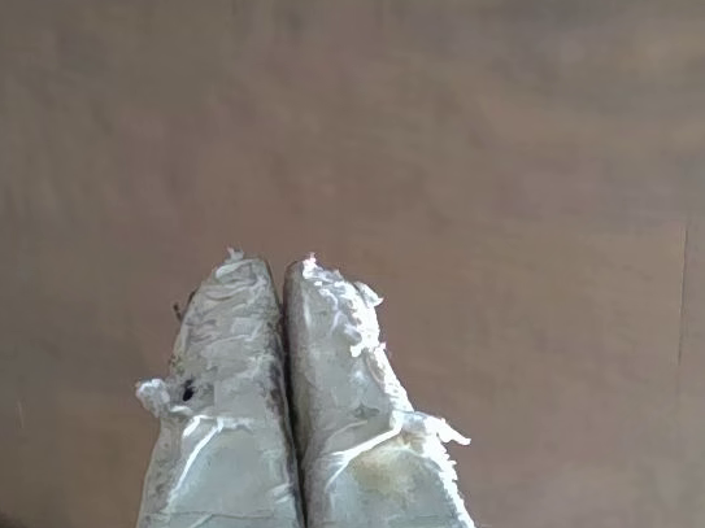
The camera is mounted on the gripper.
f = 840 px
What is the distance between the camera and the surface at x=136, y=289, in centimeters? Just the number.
58.7
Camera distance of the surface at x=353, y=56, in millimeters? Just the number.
606
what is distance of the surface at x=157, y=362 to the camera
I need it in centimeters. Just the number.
59.2
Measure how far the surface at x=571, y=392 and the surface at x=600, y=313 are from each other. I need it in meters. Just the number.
0.059
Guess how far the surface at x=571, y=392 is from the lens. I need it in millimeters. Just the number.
630
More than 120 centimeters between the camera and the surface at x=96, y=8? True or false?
False
